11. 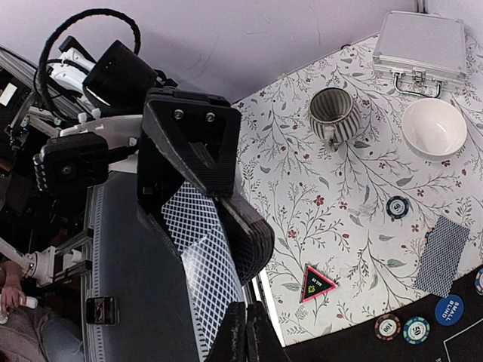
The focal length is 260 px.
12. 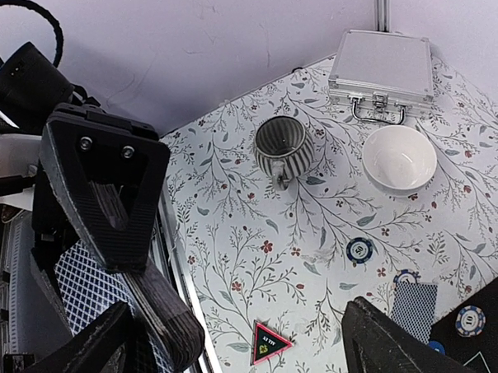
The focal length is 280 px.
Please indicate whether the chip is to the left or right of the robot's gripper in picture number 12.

right

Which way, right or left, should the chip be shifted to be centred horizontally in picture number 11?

left

